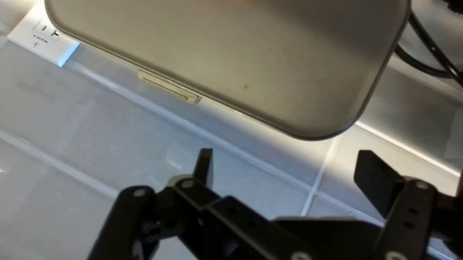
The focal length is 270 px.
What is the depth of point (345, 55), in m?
0.154
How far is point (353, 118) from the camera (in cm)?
15.4
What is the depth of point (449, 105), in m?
0.352
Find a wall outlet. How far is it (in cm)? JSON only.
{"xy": [43, 36], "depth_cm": 30.7}
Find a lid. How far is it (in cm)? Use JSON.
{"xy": [231, 68], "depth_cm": 16.6}
